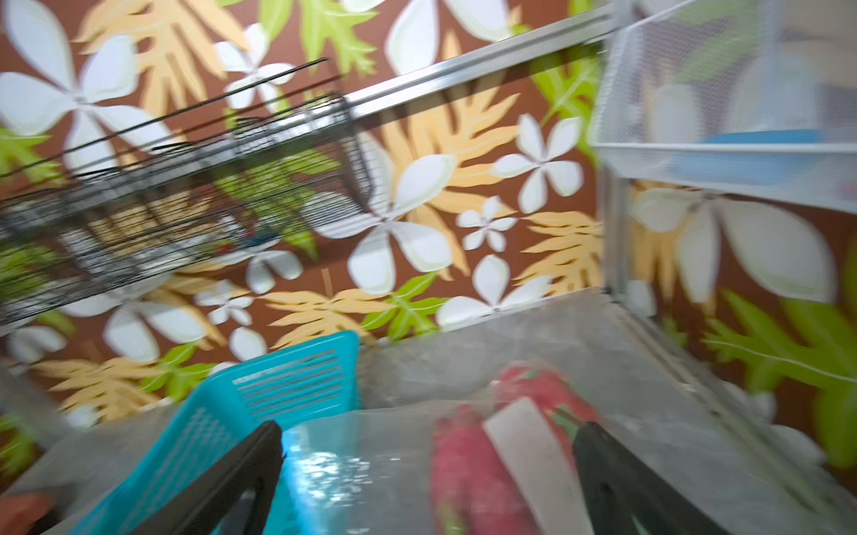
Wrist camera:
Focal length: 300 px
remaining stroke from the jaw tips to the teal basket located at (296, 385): 28 centimeters.
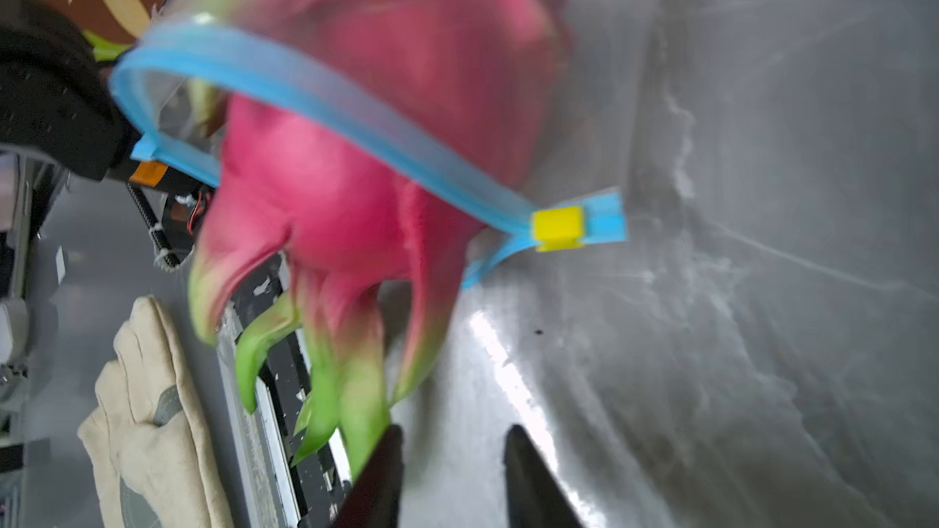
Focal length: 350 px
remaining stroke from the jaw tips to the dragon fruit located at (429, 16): 3 centimeters.
